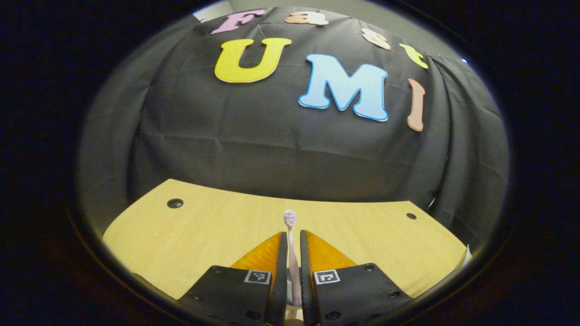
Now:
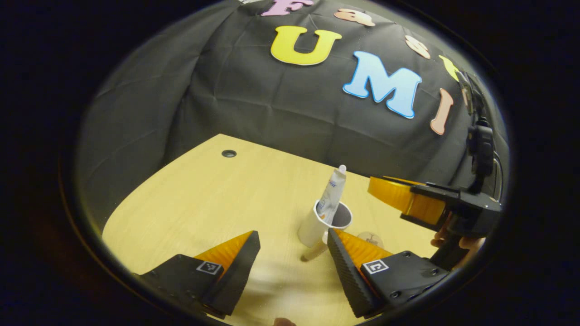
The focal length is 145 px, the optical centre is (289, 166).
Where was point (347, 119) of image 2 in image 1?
[310, 139]
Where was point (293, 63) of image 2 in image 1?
[239, 81]
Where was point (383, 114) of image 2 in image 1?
[351, 123]
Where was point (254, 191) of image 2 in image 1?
[201, 255]
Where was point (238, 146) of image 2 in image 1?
[186, 192]
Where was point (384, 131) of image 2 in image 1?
[358, 144]
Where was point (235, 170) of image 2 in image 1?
[182, 223]
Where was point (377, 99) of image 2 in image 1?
[341, 107]
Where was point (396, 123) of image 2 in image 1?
[369, 130]
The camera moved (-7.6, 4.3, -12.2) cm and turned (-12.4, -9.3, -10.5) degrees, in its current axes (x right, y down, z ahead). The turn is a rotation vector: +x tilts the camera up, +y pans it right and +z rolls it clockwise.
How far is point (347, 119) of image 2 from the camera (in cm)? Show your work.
Same point in image 1: (310, 139)
Lens distortion: too large to triangulate
Depth by eye ≈ 61.2 cm
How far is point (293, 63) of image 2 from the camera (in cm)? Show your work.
Same point in image 1: (239, 81)
Lens distortion: too large to triangulate
Depth by eye ≈ 51.4 cm
